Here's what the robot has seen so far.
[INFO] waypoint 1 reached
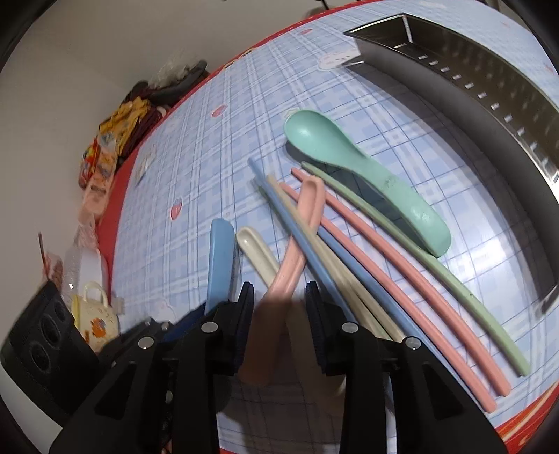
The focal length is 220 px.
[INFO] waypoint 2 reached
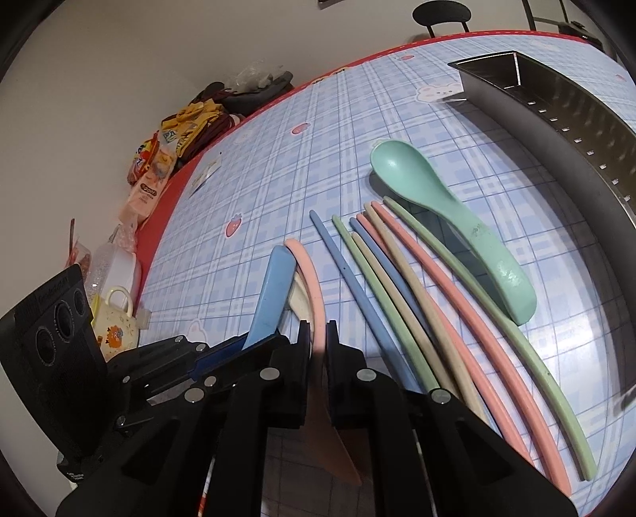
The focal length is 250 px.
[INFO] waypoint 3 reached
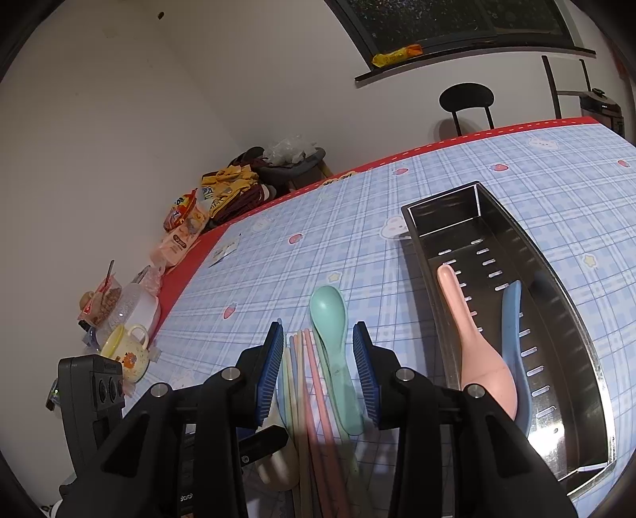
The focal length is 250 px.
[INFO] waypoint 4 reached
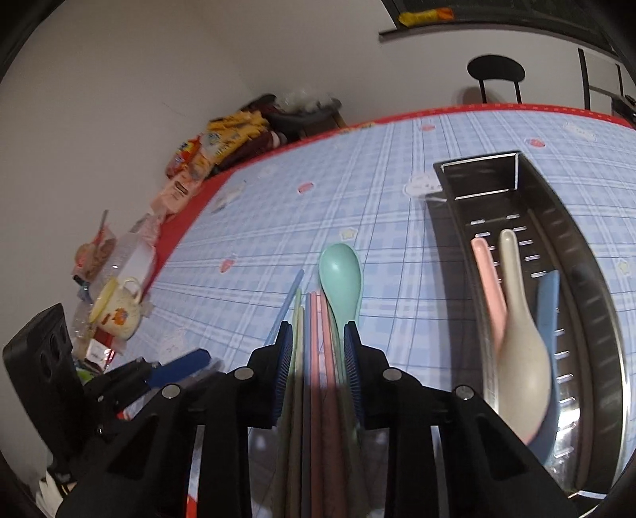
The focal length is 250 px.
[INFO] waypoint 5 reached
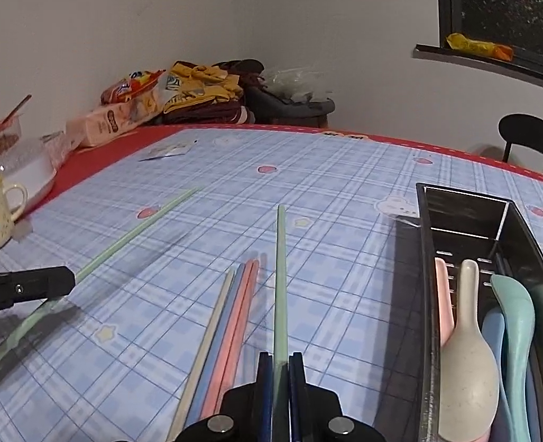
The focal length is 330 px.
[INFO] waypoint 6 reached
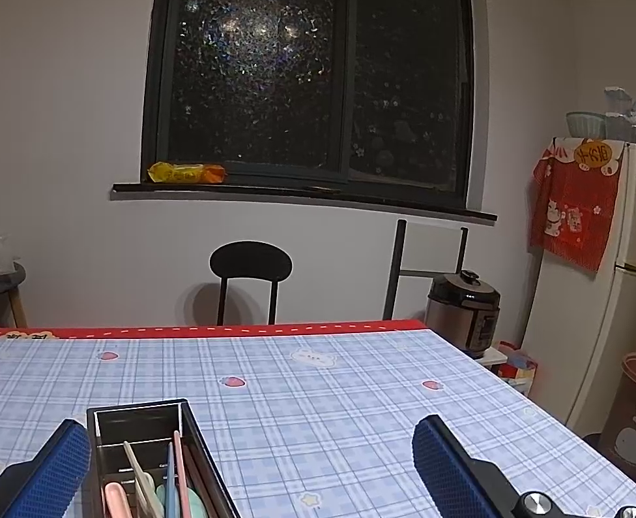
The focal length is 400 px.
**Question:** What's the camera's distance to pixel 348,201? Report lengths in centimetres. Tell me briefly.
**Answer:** The depth is 148.2 centimeters.

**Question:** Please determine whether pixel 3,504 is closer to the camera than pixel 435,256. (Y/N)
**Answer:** Y

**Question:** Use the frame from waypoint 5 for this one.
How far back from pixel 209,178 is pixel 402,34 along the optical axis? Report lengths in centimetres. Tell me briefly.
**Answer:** Approximately 58.7 centimeters.

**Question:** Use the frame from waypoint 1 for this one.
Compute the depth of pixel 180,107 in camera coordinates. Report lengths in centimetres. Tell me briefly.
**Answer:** Close to 39.7 centimeters.

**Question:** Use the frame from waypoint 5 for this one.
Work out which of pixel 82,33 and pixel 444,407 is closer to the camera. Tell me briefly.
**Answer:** Closer: pixel 444,407

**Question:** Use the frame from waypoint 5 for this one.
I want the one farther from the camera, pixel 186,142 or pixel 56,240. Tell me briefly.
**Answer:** I think pixel 186,142.

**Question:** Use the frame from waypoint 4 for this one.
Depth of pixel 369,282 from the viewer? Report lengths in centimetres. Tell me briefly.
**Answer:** I'd estimate 20.0 centimeters.

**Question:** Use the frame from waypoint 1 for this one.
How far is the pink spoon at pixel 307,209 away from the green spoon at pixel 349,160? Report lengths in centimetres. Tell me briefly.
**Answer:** Best guess: 4.2 centimeters.

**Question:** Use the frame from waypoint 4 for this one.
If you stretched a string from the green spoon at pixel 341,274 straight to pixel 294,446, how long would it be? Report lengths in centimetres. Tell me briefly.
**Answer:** I get 13.9 centimeters.

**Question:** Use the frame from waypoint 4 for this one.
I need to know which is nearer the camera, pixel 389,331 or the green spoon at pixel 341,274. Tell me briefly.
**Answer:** That's pixel 389,331.

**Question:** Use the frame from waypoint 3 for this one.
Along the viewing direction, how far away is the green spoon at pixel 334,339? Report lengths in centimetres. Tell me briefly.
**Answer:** 20.6 centimeters.

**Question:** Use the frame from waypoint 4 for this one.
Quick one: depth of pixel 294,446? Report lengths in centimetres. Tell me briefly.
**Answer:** Estimated at 13.2 centimeters.

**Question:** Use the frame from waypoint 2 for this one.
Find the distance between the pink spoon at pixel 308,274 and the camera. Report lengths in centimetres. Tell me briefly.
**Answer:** It's about 15.4 centimeters away.

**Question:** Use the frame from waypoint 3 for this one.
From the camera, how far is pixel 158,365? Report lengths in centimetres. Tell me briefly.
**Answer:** That's 34.6 centimeters.

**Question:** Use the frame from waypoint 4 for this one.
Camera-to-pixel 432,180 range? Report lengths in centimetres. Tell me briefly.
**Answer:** Close to 24.4 centimeters.

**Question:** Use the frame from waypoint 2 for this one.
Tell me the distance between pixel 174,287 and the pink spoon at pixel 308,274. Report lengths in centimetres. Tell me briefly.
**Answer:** They're about 21.5 centimeters apart.

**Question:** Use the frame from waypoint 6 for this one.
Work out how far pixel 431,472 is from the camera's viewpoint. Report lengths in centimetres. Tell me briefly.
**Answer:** Around 8.8 centimeters.

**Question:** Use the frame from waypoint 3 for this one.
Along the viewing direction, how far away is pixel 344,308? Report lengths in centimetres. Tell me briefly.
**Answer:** I'd estimate 22.7 centimeters.

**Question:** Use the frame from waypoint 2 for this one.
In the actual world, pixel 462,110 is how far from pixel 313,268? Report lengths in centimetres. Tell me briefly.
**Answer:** About 19.9 centimeters, straight-line.

